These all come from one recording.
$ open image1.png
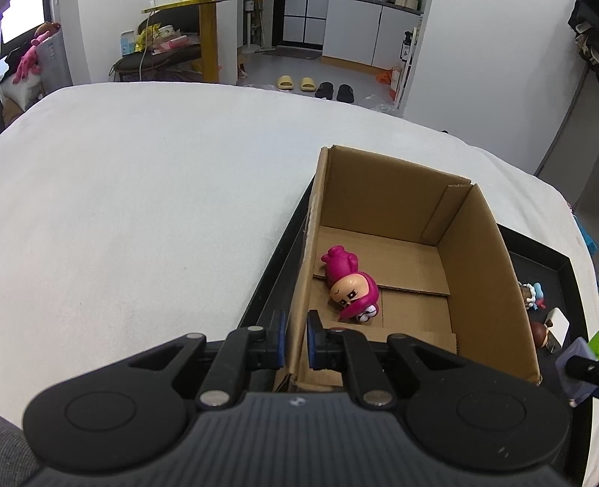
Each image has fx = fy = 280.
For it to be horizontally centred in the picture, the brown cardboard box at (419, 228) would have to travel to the left.
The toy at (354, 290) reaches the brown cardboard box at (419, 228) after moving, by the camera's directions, 8.1 centimeters right, 5.3 centimeters up and 5.4 centimeters forward.
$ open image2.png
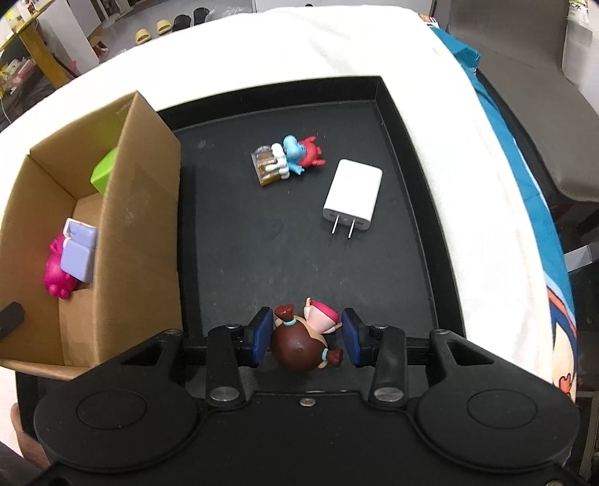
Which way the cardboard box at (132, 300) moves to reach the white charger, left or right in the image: right.
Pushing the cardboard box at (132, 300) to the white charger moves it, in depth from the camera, farther
